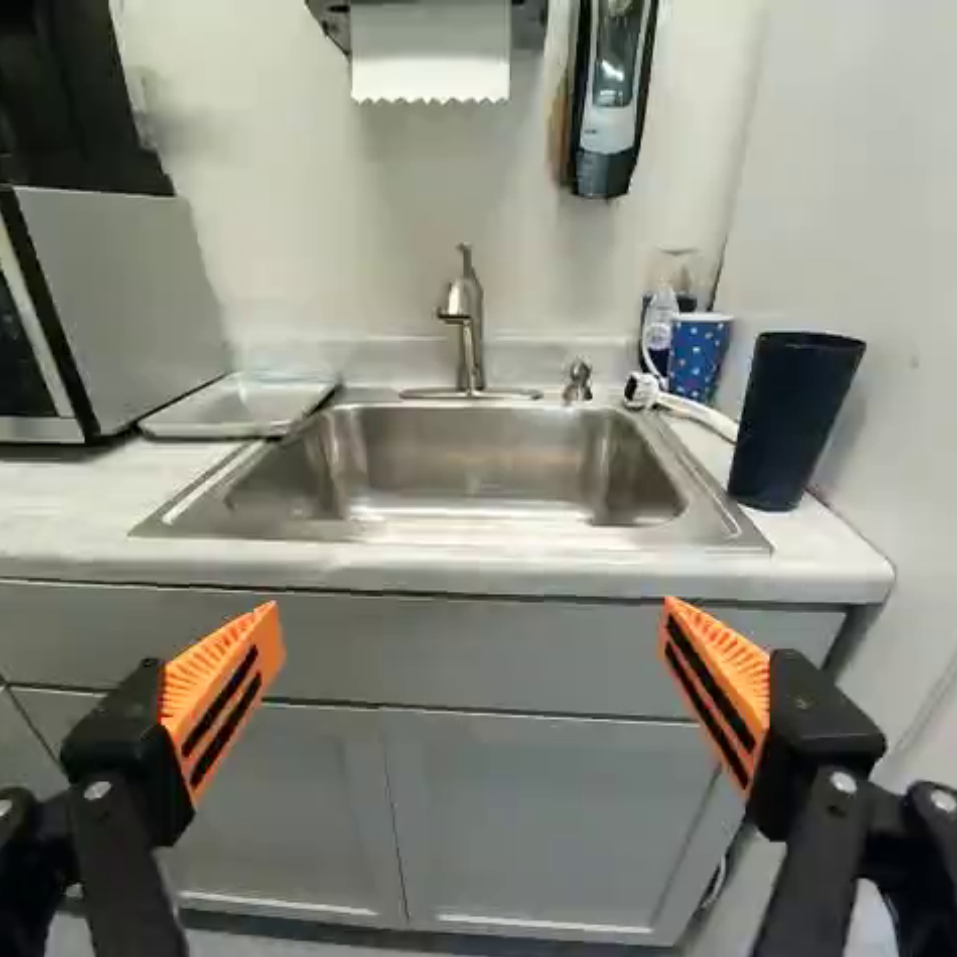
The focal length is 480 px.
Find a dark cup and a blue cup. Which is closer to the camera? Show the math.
Dark cup: pixel (802, 371), depth ≈ 42.9 cm
Blue cup: pixel (700, 333), depth ≈ 73.6 cm
Compare the depths: 42.9 < 73.6
Answer: dark cup
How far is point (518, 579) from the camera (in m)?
0.44
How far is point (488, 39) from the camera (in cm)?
58.1
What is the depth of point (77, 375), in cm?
59.8
